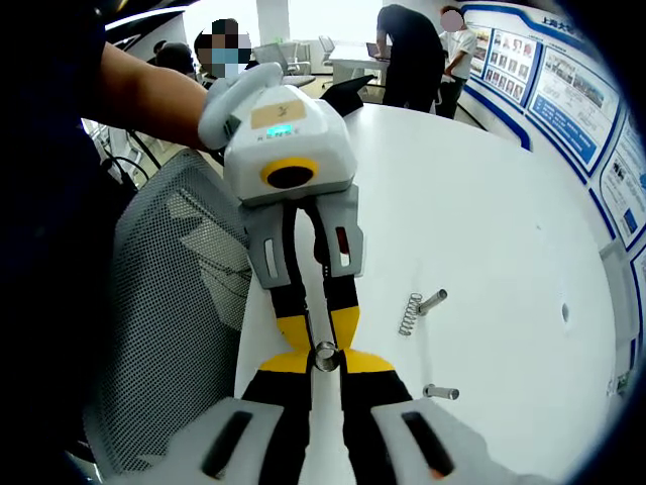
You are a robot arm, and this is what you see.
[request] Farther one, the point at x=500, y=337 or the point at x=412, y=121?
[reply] the point at x=412, y=121
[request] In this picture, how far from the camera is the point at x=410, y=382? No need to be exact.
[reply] approx. 0.19 metres
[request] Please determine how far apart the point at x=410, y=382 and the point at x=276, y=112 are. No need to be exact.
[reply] approx. 0.27 metres
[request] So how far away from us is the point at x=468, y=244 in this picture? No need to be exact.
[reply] approx. 0.29 metres
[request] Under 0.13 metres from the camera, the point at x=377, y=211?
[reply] no
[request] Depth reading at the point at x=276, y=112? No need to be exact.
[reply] approx. 0.08 metres
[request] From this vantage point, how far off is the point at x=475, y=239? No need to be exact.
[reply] approx. 0.29 metres
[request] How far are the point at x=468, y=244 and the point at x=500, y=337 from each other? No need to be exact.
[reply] approx. 0.16 metres
